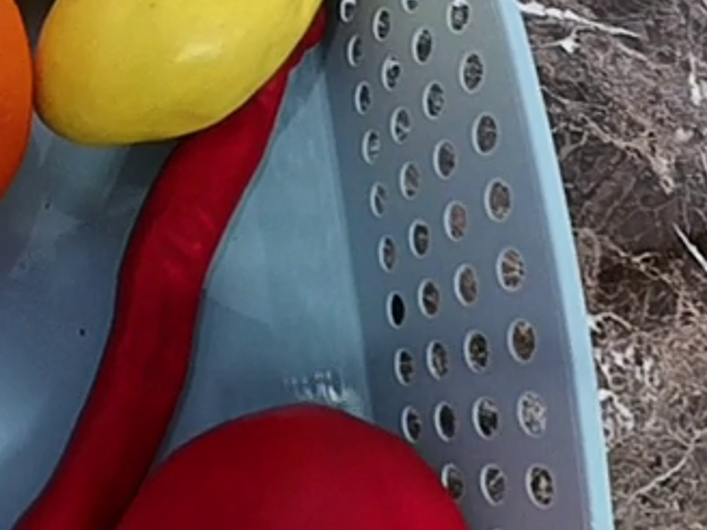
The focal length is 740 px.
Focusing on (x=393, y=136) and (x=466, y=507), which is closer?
(x=466, y=507)

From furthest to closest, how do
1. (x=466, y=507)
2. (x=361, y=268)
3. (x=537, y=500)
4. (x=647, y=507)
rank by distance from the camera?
(x=647, y=507), (x=361, y=268), (x=466, y=507), (x=537, y=500)

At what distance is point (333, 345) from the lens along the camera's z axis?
20.2 cm

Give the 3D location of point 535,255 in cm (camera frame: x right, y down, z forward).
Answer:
(3.6, -0.2, 14.4)

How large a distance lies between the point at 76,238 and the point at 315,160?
7.2 centimetres

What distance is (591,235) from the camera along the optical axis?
258mm

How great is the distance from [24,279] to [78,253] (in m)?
0.02

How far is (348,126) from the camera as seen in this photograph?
209 millimetres

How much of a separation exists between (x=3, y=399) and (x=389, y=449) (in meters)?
0.10

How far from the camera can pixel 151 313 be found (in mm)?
169

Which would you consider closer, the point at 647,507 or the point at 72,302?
the point at 72,302

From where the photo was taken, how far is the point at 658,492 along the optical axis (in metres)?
0.25

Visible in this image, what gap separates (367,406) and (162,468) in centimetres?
7.2

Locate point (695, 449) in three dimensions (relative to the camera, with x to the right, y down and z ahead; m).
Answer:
(0.132, 0.069, 0.259)

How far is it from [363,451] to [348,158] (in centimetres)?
9.7

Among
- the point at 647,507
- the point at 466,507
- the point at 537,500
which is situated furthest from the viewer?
the point at 647,507

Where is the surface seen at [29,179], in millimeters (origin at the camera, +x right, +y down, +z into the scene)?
(-84, -23, 178)

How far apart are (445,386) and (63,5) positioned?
0.12 metres

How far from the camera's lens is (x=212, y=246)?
182 millimetres

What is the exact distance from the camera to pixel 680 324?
269 mm

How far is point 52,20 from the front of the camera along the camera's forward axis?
0.480 feet

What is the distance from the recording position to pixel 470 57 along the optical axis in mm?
159

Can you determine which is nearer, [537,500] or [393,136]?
[537,500]
